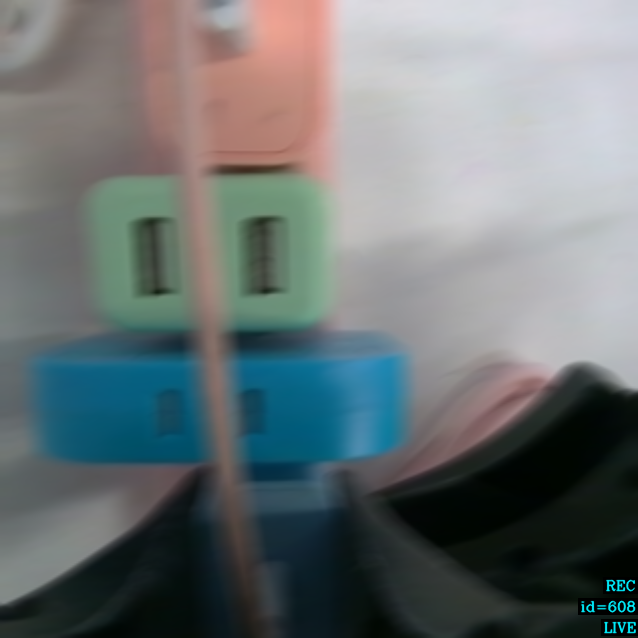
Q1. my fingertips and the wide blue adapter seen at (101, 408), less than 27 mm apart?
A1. No.

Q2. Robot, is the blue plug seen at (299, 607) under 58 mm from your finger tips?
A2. Yes.

